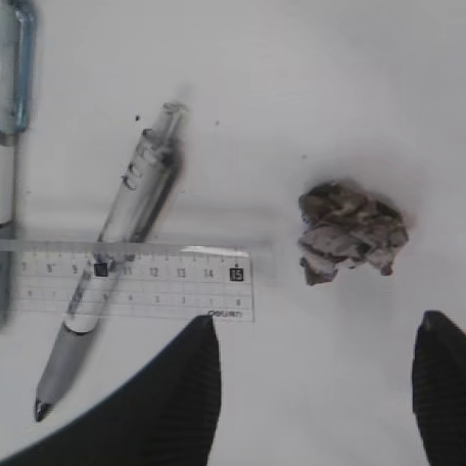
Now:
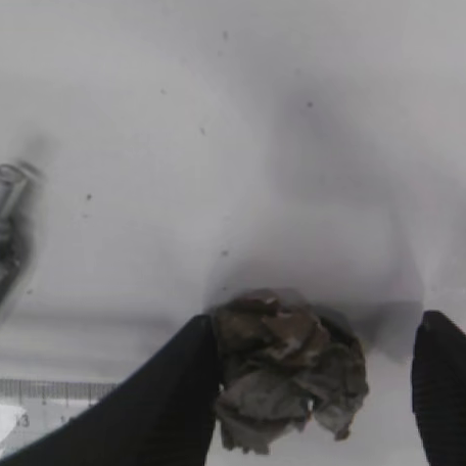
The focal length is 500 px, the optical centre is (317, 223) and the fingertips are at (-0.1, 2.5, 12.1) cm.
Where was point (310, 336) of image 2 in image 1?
[362, 205]
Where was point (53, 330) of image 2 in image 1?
[198, 218]
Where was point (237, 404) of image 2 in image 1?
[311, 242]
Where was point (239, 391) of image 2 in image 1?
[313, 235]
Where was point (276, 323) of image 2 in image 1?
[339, 198]
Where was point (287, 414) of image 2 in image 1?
[346, 254]
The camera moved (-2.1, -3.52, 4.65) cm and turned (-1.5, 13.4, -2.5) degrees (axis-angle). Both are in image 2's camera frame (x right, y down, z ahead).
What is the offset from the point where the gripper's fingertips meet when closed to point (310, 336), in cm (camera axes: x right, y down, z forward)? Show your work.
In image 1: (362, 205)
Lens distortion: small
Corrected for the turn = (362, 205) rotated by (1.5, -13.4, 2.5) degrees = (245, 191)
Parallax in y = 191 - 336 = -145 px
Pixels from centre = 191 - 223 = -32 px
Depth = (focal length × move down - pixels from centre × move ahead) / parallax = (500 × (-3.52) - (-32) × 4.65) / (-145) = (-1760 - (-148.8)) / (-145) = -1611.2 / (-145) = 11.1 cm
Right of the camera = (x - centre x) × depth / focal length = (310 - 317) × 11.1 / 500 = -0.2 cm
Down from the camera = (y - centre y) × depth / focal length = (336 - 223) × 11.1 / 500 = 2.5 cm
From the fingertips = (right, down, depth) - fingertips = (-0.2, 2.5, 11.1) - (-0.1, 2.5, 12.1) = (-0.1, 0.0, -1.0) cm
Is that point where the fingertips would close? yes
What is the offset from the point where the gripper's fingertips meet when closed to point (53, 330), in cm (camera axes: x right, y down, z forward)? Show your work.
In image 1: (198, 218)
Lens distortion: small
Corrected for the turn = (198, 218) rotated by (1.5, -13.4, 2.5) degrees = (65, 195)
Parallax in y = 195 - 330 = -135 px
Pixels from centre = 195 - 223 = -28 px
Depth = (focal length × move down - pixels from centre × move ahead) / parallax = (500 × (-3.52) - (-28) × 4.65) / (-135) = (-1760 - (-130.2)) / (-135) = -1629.8 / (-135) = 12.1 cm
Right of the camera = (x - centre x) × depth / focal length = (53 - 317) × 12.1 / 500 = -6.4 cm
Down from the camera = (y - centre y) × depth / focal length = (330 - 223) × 12.1 / 500 = 2.6 cm
From the fingertips = (right, down, depth) - fingertips = (-6.4, 2.6, 12.1) - (-0.1, 2.5, 12.1) = (-6.3, 0.1, 0.0) cm
Is that point where the fingertips would close? no
